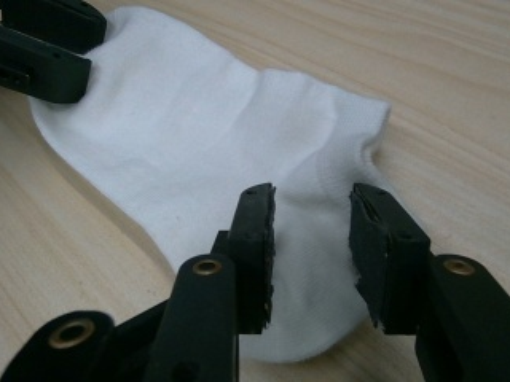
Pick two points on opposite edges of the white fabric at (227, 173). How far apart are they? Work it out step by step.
Actual size ≈ 7.2 cm
Edges: (155, 240), (325, 85)
Size in pixels = √((325 − 155)² + (240 − 85)²) = 230 px
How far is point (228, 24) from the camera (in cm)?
17.7
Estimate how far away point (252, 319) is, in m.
0.07
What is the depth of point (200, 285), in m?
0.06
